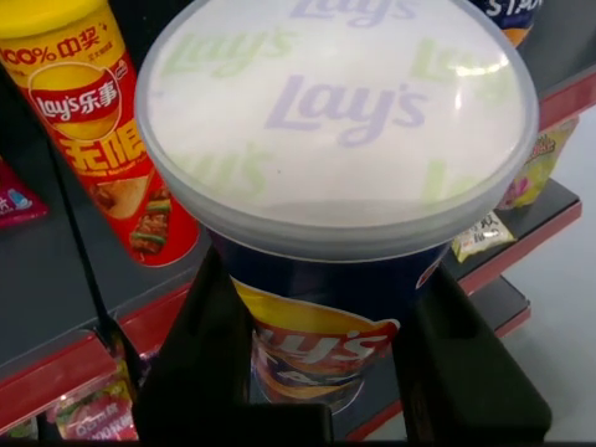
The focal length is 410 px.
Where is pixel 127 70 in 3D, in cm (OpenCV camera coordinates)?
(-10.2, -9.1, 23.8)

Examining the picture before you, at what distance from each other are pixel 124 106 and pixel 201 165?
21.4cm

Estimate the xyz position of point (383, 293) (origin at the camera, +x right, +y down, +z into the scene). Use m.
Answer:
(0.014, 0.012, 0.068)

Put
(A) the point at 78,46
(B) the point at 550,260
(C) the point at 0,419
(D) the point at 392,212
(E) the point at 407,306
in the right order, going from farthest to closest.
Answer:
(B) the point at 550,260, (C) the point at 0,419, (A) the point at 78,46, (E) the point at 407,306, (D) the point at 392,212

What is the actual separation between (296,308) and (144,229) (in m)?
0.262

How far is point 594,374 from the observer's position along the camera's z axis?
1108 mm

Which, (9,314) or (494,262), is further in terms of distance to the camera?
(494,262)

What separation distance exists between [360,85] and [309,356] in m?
0.058

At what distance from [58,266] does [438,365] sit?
36.9 centimetres

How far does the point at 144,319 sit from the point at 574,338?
125.8cm

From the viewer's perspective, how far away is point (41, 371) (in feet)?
0.963

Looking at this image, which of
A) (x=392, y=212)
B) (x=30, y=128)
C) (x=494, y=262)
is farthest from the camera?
(x=494, y=262)

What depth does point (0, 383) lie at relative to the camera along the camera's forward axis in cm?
28.5

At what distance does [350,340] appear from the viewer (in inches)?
3.23

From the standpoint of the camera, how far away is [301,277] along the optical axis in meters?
0.062

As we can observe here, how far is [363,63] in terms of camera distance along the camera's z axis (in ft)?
0.217

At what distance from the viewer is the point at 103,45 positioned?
8.55 inches

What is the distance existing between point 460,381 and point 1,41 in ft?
0.810

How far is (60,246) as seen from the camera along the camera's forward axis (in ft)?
1.207

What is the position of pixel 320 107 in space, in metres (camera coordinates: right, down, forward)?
(0.003, -0.017, 0.062)

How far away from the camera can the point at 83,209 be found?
39.7cm

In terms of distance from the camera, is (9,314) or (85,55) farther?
(9,314)

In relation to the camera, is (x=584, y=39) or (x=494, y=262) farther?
(x=494, y=262)
